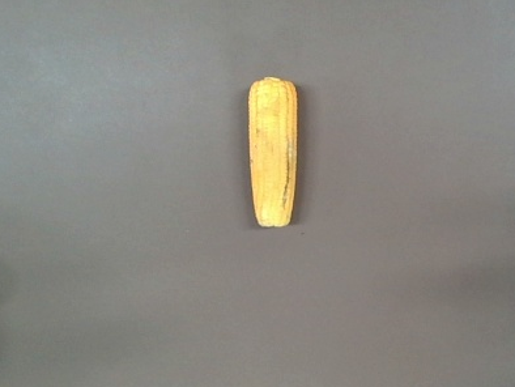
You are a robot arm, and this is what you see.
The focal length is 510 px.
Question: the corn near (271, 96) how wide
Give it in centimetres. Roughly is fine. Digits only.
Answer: 5

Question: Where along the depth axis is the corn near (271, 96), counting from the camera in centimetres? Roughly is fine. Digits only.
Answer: 51

